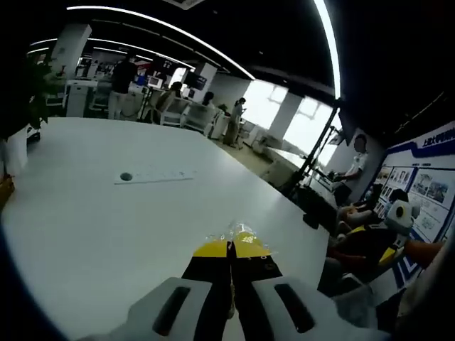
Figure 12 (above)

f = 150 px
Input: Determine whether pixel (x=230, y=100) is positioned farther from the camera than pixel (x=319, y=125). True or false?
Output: True.
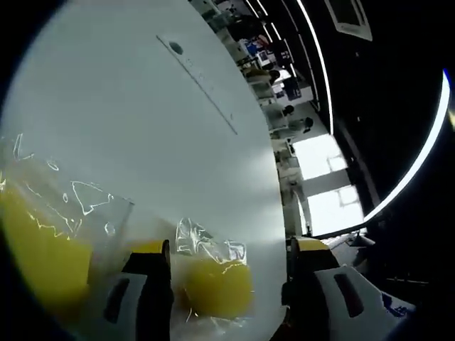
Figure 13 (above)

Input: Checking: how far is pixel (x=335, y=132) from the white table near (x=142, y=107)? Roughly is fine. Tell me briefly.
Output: Estimated: 6.0 metres.
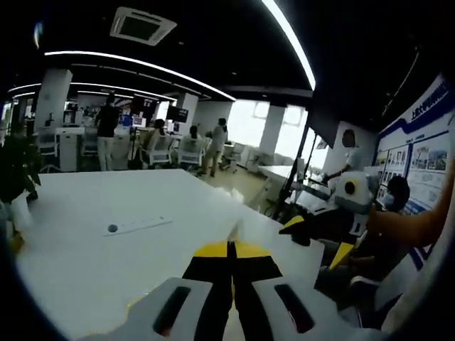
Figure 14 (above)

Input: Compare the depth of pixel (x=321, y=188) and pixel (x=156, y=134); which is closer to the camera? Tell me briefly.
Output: Pixel (x=321, y=188), it seems.
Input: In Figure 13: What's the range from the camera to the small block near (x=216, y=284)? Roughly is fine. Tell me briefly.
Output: Looks like 0.1 metres.
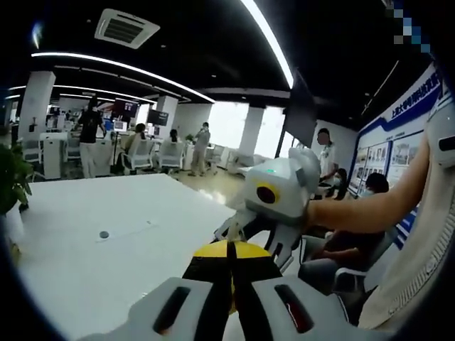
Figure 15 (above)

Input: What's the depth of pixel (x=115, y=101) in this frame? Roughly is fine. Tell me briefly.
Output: Approximately 2.2 metres.
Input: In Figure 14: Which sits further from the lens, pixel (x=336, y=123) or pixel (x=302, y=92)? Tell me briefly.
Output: Pixel (x=302, y=92) is further.
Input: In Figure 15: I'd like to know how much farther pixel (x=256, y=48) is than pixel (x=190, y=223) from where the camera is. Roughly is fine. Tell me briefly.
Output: I'd say 1.3 metres.
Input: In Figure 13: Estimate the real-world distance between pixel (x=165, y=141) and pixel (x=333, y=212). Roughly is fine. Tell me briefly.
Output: Roughly 4.9 metres in a straight line.
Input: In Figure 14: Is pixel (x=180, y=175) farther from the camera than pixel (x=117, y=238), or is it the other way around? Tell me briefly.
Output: That would be pixel (x=180, y=175).
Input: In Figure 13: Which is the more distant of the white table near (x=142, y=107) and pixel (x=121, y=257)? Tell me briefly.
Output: Looks like the white table near (x=142, y=107).
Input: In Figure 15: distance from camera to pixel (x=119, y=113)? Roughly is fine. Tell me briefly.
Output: Around 2.4 metres.
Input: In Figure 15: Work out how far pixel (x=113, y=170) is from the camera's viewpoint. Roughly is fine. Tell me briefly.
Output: Close to 2.4 metres.
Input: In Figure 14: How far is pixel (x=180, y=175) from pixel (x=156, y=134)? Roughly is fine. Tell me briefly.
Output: The distance is about 1.6 metres.
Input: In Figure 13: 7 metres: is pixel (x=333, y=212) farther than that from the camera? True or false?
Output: False.
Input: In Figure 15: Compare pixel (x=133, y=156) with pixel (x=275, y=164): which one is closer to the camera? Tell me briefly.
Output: Pixel (x=275, y=164) is closer to the camera.
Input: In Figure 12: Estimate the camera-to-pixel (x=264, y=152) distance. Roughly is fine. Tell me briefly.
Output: It's about 4.9 metres away.
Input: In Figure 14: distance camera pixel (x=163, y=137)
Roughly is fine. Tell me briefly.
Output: Pixel (x=163, y=137) sits about 2.4 metres away.
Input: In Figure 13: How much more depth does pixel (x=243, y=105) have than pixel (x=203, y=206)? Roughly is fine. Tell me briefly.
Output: 0.3 metres.
